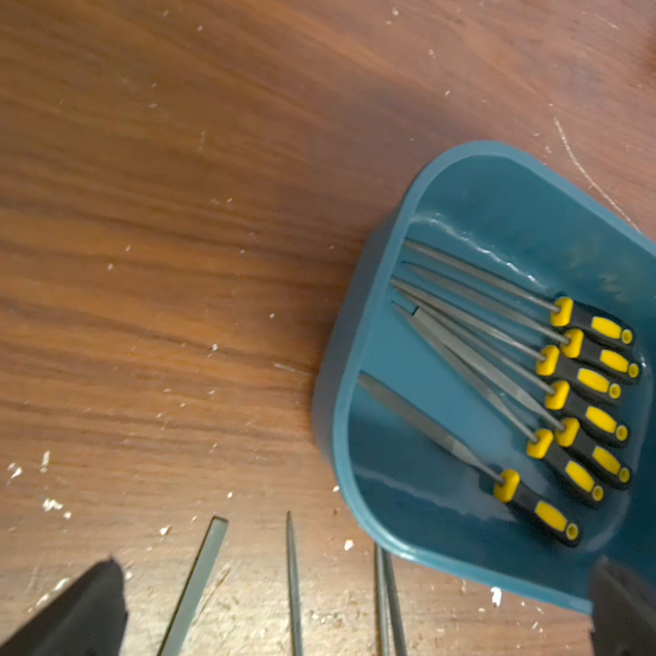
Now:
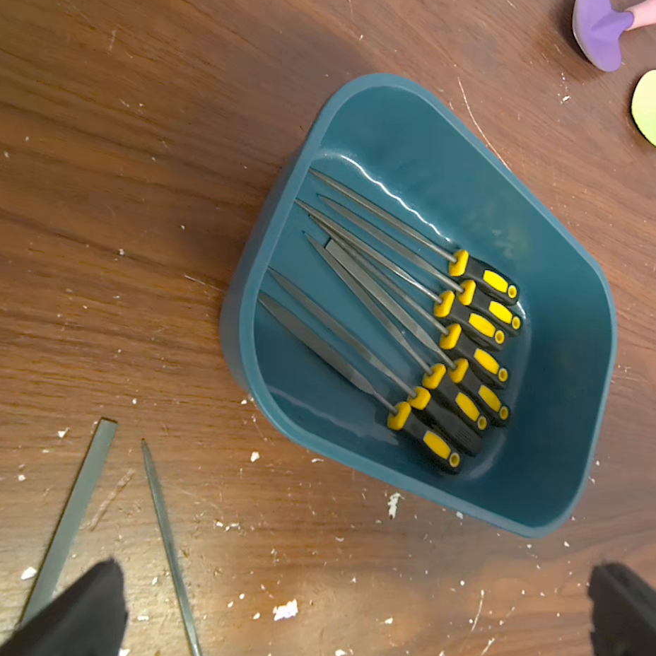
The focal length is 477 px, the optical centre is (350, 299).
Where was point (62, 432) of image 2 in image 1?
[164, 530]
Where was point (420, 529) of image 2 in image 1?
[528, 617]
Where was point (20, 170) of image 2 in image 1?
[122, 278]
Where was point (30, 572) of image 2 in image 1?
out of view
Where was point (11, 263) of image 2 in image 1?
[116, 369]
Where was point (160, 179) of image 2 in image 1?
[249, 270]
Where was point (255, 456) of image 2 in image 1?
[349, 544]
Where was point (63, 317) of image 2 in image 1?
[163, 417]
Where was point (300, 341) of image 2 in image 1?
[393, 422]
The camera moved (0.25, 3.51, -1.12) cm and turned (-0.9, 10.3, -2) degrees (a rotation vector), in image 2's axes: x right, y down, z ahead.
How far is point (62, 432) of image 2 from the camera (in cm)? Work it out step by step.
Match in image 1: (164, 530)
Lens distortion: small, but non-square pixels can throw off triangulation
Depth ≈ 20.5 cm
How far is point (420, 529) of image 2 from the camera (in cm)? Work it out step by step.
Match in image 1: (528, 617)
Lens distortion: small, but non-square pixels can throw off triangulation
Depth ≈ 31.3 cm
